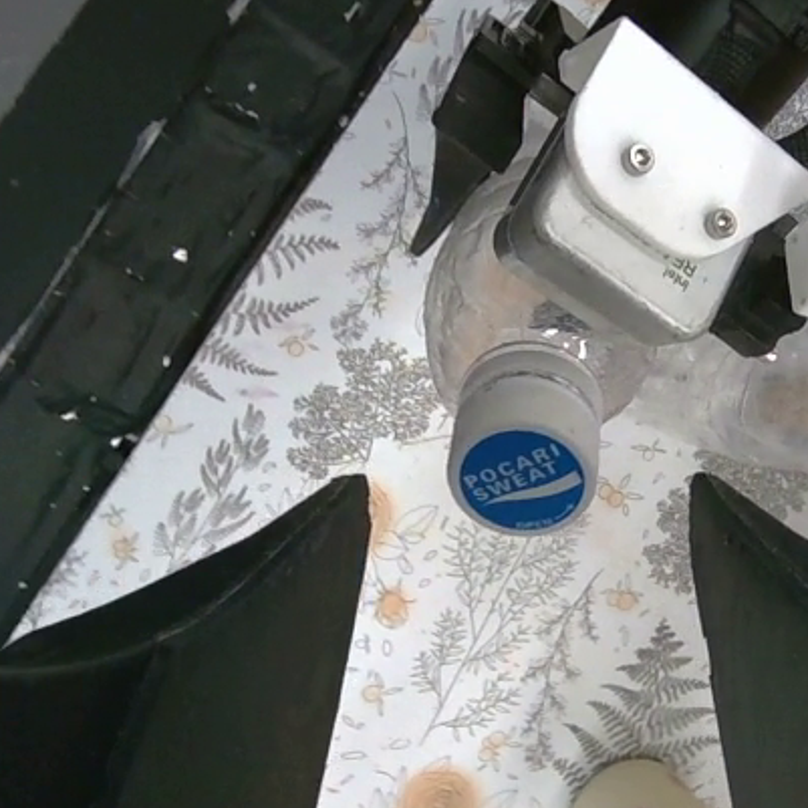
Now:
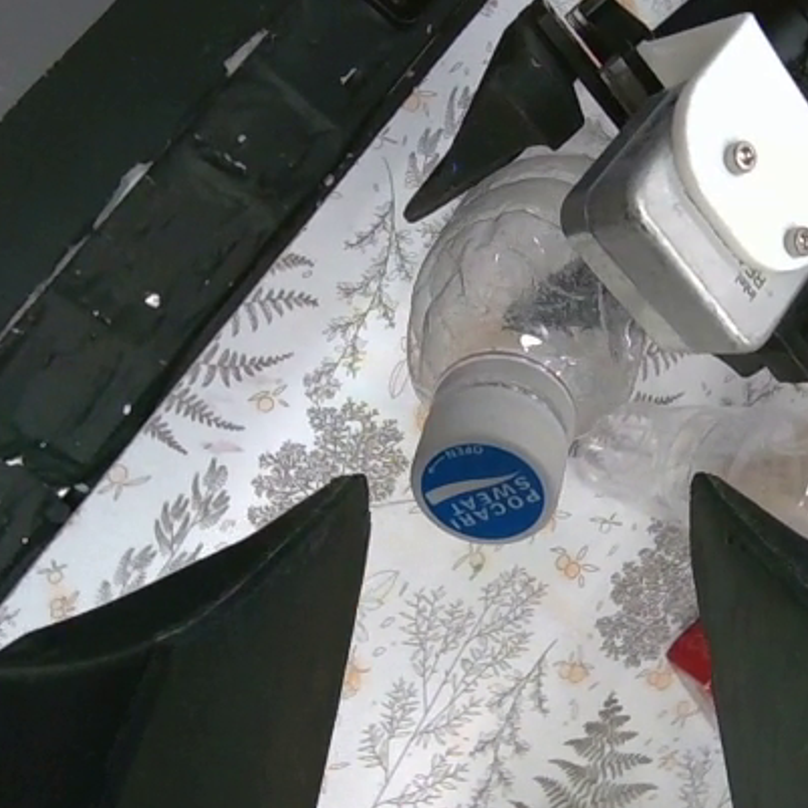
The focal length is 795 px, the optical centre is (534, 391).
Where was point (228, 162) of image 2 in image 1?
[240, 111]
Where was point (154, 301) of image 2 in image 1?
[181, 255]
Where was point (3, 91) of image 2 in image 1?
[21, 63]
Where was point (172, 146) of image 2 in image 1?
[183, 101]
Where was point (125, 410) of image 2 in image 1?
[165, 362]
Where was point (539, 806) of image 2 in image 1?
[593, 729]
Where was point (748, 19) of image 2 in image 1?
moved
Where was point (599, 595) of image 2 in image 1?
[645, 523]
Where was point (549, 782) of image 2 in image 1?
[602, 706]
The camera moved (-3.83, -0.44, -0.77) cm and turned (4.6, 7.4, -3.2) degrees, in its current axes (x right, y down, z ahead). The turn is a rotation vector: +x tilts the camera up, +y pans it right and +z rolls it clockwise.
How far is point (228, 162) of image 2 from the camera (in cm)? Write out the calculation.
Match in image 1: (240, 111)
Lens distortion: small
With the camera's turn undone = (240, 111) rotated by (-4.6, -7.4, 3.2) degrees = (142, 148)
Parallax in x = 142 - 228 = -86 px
Pixels from centre = 142 - 534 = -392 px
Depth = (focal length * move right - pixels from centre * move ahead) / parallax = (795 * (-3.83) - (-392) * (-0.77)) / (-86) = (-3044.85 - 301.84) / (-86) = -3346.69 / (-86) = 38.9 cm
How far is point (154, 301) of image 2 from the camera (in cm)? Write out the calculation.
Match in image 1: (181, 255)
Lens distortion: small
With the camera's turn undone = (181, 255) rotated by (-4.6, -7.4, 3.2) degrees = (62, 289)
Parallax in x = 62 - 154 = -92 px
Pixels from centre = 62 - 534 = -472 px
Depth = (focal length * move right - pixels from centre * move ahead) / parallax = (795 * (-3.83) - (-472) * (-0.77)) / (-92) = (-3044.85 - 363.44) / (-92) = -3408.29 / (-92) = 37.0 cm
